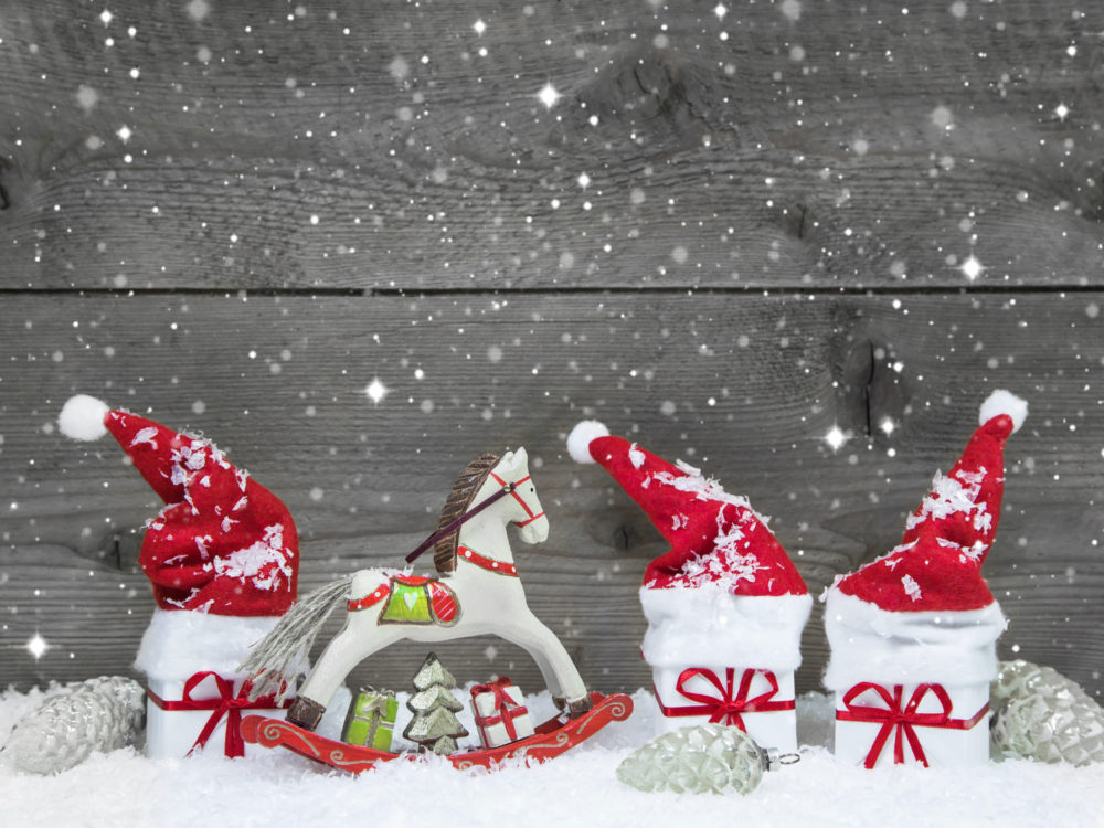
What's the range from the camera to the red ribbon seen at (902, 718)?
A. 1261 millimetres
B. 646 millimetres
B.
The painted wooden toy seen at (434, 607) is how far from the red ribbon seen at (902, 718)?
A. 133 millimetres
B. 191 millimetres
B.
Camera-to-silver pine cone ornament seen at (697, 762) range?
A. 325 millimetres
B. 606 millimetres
B.
